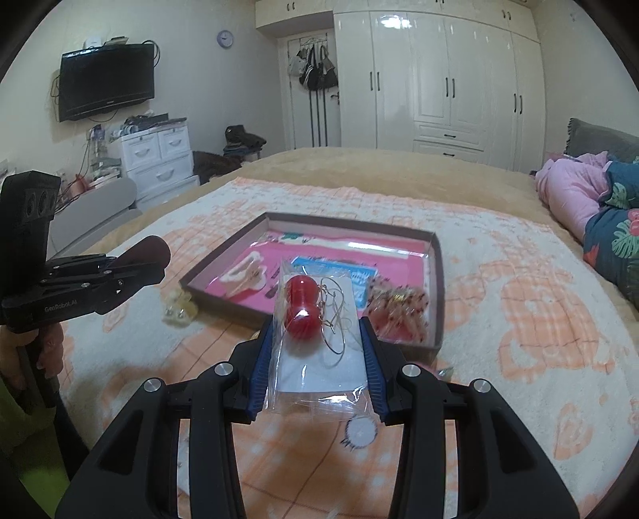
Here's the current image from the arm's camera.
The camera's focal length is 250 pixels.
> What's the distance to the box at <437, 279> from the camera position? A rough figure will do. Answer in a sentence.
It's roughly 27 centimetres from the lens.
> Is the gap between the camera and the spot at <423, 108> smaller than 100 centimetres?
No.
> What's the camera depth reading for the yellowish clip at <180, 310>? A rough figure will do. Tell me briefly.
Approximately 26 centimetres.
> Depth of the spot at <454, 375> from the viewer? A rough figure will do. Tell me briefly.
Maybe 19 centimetres.
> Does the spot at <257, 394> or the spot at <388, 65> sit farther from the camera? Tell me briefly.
The spot at <388, 65>, I'd say.
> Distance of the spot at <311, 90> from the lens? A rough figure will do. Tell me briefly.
Estimated at 269 centimetres.
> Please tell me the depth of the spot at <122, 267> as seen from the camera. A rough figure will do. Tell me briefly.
About 14 centimetres from the camera.
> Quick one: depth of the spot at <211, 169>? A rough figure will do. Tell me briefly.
Estimated at 161 centimetres.
